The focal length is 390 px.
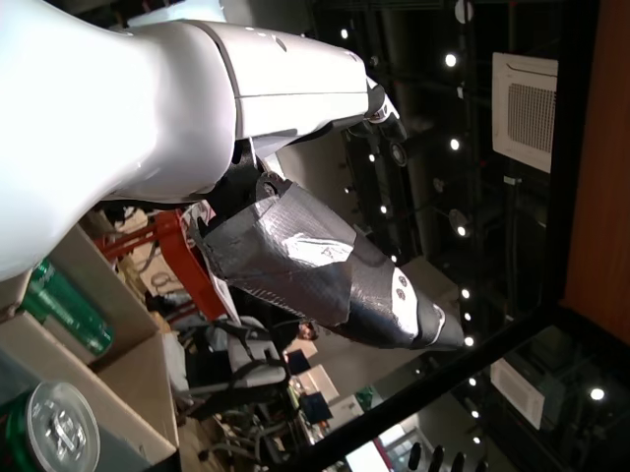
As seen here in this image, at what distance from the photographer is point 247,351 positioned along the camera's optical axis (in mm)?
1892

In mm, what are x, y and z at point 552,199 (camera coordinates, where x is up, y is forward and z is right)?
(59, 609, 360)

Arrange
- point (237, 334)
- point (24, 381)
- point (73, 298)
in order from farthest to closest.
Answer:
point (237, 334) → point (73, 298) → point (24, 381)

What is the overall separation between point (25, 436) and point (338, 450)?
0.574 m

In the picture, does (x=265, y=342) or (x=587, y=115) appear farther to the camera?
(x=265, y=342)

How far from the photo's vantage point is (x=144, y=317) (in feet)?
1.642

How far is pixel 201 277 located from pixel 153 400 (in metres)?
0.968

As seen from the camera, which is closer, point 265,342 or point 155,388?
point 155,388

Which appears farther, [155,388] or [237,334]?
[237,334]

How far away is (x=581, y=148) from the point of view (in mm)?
559

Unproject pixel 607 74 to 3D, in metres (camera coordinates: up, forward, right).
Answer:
(0.205, 0.487, 0.357)

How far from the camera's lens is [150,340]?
19.97 inches

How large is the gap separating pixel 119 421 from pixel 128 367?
18.8 cm

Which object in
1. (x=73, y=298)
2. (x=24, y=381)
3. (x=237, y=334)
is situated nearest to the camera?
(x=24, y=381)

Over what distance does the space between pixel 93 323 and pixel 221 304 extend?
0.992 metres

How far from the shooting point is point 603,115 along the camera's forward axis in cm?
51.3

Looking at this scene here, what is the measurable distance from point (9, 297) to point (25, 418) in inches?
5.17

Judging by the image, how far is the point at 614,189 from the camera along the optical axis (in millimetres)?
544

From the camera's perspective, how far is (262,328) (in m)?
2.033

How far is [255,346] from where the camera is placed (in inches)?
76.14

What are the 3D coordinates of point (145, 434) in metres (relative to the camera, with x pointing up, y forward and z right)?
(-0.171, 0.333, -0.155)

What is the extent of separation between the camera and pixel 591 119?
1.736 feet

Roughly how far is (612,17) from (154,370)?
0.691 metres
